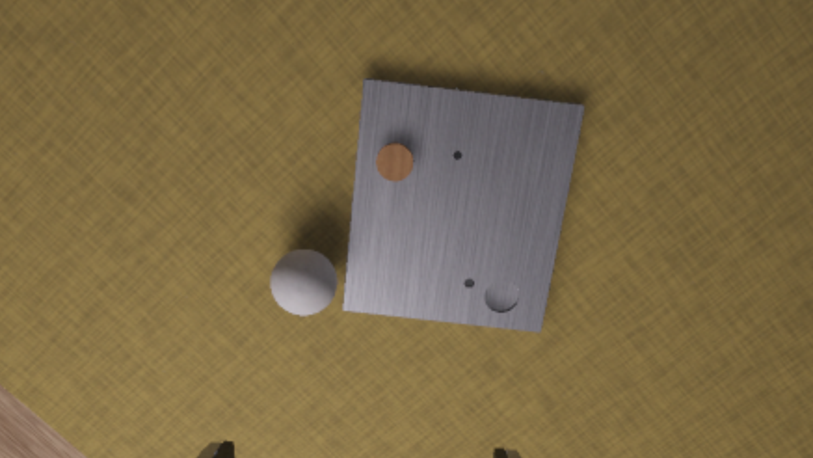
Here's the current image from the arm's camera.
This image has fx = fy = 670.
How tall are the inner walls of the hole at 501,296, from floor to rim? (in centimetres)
0.4 centimetres
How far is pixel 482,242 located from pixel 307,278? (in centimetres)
11.5 centimetres
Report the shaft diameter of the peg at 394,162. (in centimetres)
2.3 centimetres
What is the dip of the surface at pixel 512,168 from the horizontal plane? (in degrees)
0°
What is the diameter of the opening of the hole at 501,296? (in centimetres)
2.3 centimetres
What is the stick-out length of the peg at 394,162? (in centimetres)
0.7 centimetres
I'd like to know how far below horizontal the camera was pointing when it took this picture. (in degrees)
76°
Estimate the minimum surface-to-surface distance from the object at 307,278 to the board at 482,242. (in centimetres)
0.7 centimetres
